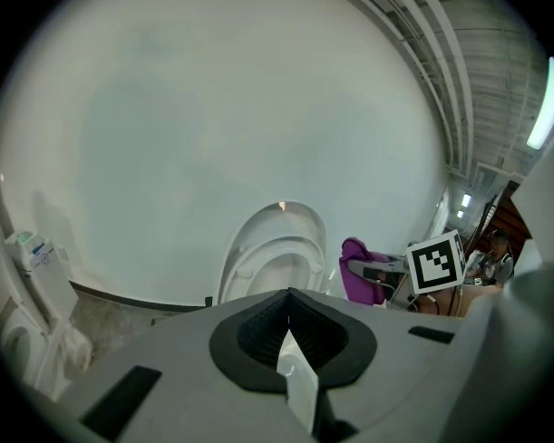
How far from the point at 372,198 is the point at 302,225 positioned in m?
0.884

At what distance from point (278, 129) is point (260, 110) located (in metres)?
0.119

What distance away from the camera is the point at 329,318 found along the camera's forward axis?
0.206ft

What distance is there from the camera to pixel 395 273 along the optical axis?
159 mm

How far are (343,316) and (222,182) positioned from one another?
0.643 meters

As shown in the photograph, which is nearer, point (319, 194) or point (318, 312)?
point (318, 312)

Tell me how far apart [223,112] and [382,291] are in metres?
0.759

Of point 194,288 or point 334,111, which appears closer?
point 334,111

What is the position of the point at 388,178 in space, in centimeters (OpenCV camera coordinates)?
(97.5, -37.8, 97.0)

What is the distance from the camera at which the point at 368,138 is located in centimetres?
74.6

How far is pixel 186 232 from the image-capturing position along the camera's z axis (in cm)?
61.9

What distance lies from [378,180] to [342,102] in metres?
0.664

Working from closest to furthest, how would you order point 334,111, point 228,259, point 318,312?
1. point 318,312
2. point 228,259
3. point 334,111

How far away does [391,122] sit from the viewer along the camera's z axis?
757mm

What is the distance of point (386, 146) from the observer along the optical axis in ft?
2.710

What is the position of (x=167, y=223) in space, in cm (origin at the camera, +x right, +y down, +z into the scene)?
(-52.8, 0.9, 57.2)

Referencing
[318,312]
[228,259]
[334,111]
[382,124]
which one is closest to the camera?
[318,312]

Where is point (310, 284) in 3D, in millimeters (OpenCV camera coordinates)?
(133, 258, 518)

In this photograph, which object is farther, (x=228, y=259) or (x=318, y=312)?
(x=228, y=259)

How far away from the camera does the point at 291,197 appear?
0.736 metres

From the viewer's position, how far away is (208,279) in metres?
0.761

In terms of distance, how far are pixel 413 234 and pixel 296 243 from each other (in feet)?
8.493

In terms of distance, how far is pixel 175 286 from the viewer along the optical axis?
0.706 metres
